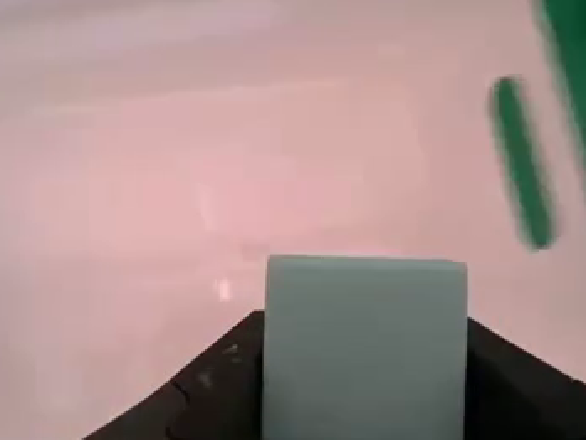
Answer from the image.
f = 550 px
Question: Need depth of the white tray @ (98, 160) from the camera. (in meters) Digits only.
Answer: 0.216

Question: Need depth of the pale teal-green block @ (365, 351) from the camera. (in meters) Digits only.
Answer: 0.084

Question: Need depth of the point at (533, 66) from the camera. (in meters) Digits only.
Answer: 0.169

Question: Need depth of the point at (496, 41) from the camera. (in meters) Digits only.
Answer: 0.182

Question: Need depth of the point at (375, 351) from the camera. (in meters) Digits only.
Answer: 0.084

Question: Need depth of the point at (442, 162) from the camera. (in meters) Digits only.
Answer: 0.236

